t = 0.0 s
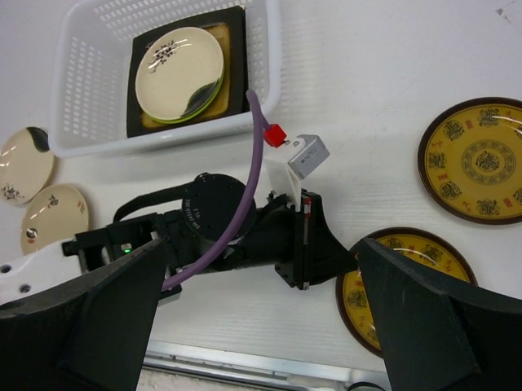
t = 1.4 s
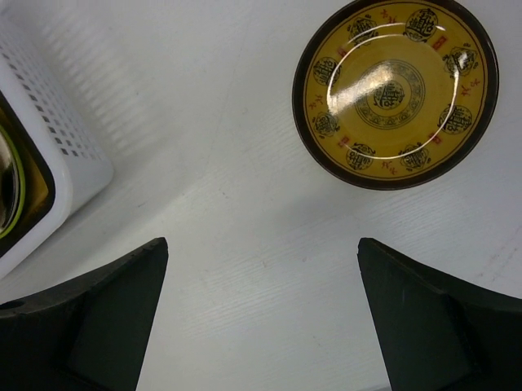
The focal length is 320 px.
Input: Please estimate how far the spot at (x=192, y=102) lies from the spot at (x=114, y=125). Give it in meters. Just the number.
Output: 0.093
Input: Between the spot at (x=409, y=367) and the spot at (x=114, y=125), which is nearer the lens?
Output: spot at (x=409, y=367)
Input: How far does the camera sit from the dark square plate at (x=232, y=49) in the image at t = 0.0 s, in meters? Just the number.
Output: 0.464
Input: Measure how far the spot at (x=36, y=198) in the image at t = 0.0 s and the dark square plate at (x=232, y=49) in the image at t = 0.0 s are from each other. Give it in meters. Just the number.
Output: 0.430
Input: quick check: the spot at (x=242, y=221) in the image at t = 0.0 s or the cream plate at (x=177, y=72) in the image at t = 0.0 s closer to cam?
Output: spot at (x=242, y=221) in the image at t = 0.0 s
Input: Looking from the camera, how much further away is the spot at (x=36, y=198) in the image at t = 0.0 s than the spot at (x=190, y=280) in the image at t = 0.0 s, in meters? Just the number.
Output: 0.106
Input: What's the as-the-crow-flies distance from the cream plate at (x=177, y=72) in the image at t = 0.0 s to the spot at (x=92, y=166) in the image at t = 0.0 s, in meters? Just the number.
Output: 0.225
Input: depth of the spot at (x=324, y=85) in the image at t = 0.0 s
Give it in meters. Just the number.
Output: 0.453
